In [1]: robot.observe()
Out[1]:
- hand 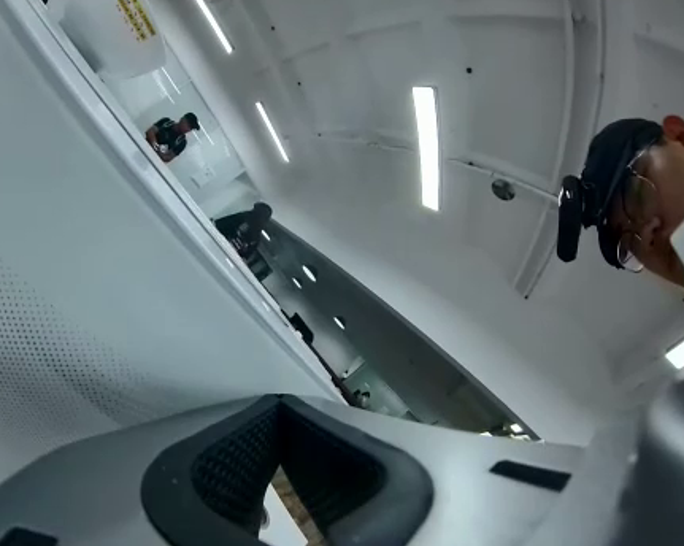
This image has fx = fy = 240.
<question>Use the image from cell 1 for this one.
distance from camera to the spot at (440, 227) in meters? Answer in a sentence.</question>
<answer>It's roughly 3.77 meters from the lens.</answer>
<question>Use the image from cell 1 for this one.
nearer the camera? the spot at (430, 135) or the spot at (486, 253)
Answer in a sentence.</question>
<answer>The spot at (430, 135) is the nearer one.</answer>
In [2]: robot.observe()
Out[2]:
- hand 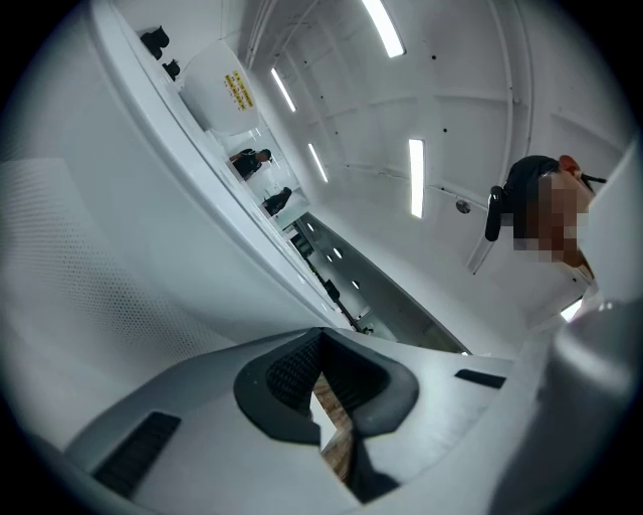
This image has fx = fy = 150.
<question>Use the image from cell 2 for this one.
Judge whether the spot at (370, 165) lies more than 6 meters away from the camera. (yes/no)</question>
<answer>no</answer>
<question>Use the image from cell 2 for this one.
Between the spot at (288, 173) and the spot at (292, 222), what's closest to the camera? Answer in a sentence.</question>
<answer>The spot at (288, 173) is closer to the camera.</answer>
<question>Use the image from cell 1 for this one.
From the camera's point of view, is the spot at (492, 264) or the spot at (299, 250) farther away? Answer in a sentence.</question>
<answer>The spot at (299, 250) is deeper.</answer>
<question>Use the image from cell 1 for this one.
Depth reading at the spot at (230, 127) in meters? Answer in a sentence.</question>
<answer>The depth is 4.35 meters.</answer>
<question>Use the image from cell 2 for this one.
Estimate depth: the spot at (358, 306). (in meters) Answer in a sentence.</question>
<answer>It's about 6.49 meters away.</answer>
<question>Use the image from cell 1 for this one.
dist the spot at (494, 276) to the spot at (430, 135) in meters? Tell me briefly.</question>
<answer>Somewhere around 2.30 meters.</answer>
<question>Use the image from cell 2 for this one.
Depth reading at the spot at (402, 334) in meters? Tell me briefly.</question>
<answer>Close to 5.79 meters.</answer>
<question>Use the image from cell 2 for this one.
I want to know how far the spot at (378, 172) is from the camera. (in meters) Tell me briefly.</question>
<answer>Maybe 3.47 meters.</answer>
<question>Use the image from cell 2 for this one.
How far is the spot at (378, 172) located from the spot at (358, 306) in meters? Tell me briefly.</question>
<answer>5.36 meters or so.</answer>
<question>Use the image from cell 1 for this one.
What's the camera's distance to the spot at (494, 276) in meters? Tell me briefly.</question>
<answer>Estimated at 3.33 meters.</answer>
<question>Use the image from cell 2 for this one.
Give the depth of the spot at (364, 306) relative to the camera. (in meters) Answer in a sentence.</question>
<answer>I'd estimate 6.53 meters.</answer>
